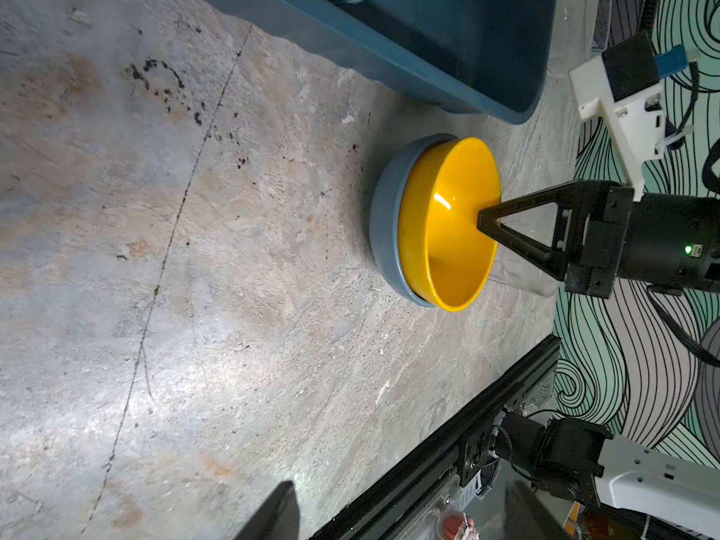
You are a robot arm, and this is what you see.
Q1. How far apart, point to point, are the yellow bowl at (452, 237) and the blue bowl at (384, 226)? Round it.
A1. 9 centimeters

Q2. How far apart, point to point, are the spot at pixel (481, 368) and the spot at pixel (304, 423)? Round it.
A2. 28 centimeters

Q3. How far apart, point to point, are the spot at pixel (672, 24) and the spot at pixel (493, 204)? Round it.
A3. 57 centimeters

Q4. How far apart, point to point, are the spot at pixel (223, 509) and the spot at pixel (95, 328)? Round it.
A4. 13 centimeters

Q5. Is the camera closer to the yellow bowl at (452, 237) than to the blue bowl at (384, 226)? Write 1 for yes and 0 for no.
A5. 0

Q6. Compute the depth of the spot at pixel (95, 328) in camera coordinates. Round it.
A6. 17 centimeters

